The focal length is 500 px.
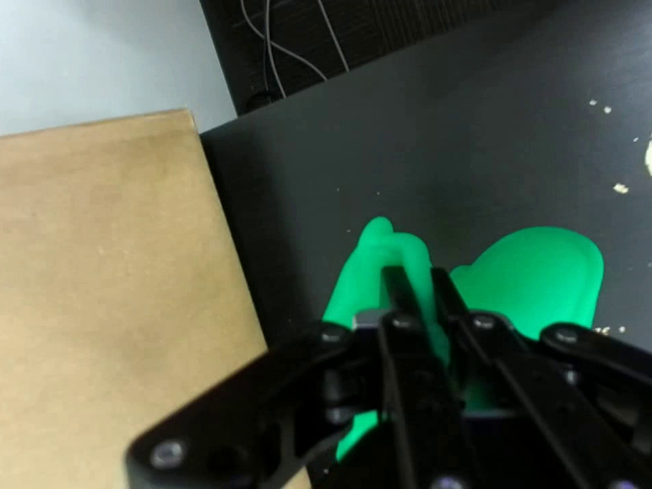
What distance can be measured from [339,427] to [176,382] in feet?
0.613

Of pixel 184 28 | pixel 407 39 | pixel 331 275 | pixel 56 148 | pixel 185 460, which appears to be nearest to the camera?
pixel 185 460

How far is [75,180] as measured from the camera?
0.254 metres

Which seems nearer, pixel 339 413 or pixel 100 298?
pixel 339 413

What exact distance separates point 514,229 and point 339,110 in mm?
130

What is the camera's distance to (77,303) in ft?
0.814

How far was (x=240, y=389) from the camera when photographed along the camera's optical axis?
0.329 feet

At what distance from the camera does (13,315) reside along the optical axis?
0.227 m

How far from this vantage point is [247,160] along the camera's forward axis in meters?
0.345

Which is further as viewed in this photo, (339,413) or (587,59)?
(587,59)

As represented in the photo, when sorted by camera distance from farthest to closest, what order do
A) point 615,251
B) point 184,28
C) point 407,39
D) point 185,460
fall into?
point 407,39
point 184,28
point 615,251
point 185,460

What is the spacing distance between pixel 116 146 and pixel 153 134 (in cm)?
2.5

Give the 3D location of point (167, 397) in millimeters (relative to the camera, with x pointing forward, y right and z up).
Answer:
(278, -89, -86)

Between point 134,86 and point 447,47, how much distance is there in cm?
61.3

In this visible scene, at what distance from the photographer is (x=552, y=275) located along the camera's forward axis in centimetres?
18.9

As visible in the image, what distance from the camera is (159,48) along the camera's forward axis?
854mm

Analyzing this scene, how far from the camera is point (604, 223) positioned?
283 mm

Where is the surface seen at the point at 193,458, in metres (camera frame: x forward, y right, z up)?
(0.083, -0.022, -0.036)

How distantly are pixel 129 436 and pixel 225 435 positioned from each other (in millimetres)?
201

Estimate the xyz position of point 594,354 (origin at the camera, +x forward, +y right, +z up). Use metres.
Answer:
(0.112, 0.060, -0.025)

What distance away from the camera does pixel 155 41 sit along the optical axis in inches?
33.33

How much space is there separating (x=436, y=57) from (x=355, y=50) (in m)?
0.890

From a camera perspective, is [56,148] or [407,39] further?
[407,39]
